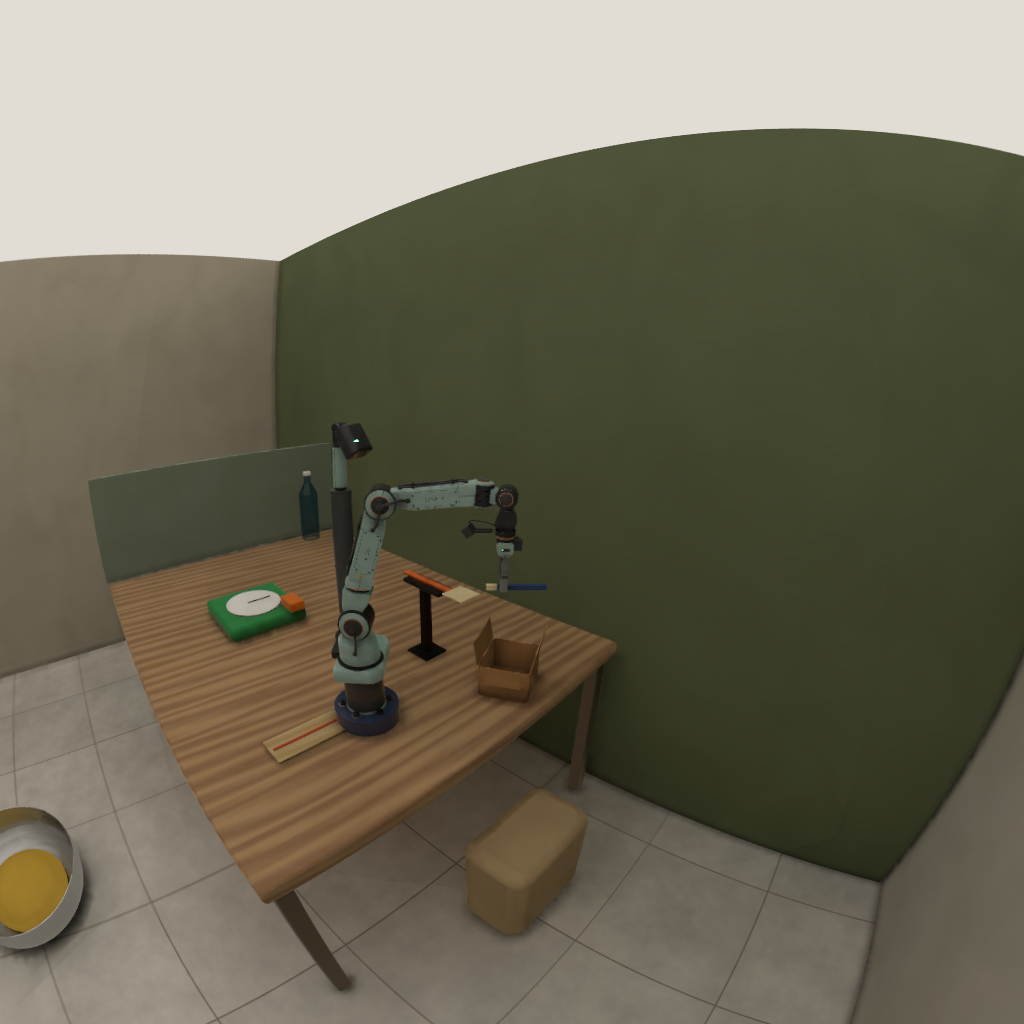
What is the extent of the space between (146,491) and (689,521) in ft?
7.248

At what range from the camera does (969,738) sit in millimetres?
850

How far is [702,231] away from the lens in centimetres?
115.8

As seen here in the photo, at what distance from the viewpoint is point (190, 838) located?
120.7cm

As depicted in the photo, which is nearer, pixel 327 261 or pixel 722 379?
pixel 722 379

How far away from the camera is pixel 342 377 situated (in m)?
2.384

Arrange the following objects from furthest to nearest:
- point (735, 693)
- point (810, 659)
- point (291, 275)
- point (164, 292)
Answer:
point (291, 275)
point (164, 292)
point (735, 693)
point (810, 659)

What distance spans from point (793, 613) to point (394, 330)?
6.438ft

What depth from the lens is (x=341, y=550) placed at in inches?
42.50

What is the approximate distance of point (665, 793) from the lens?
5.215 feet

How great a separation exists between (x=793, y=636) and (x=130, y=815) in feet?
8.185

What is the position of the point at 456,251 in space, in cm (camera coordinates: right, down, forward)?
(-22.5, -105.8, 174.2)

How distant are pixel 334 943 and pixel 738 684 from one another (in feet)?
5.014

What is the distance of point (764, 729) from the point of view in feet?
4.294

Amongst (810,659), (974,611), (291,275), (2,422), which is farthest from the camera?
(291,275)

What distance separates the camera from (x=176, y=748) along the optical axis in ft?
2.865

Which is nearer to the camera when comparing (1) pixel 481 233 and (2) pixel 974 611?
(2) pixel 974 611

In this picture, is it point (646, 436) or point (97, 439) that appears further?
point (97, 439)

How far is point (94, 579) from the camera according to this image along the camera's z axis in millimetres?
2138

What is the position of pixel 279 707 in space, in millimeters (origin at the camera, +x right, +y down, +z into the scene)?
(-623, 524, 1107)

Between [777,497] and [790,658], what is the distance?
0.494 m

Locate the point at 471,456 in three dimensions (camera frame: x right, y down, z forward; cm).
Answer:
(-16.1, -22.1, 189.3)

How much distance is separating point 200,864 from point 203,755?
31.30 inches
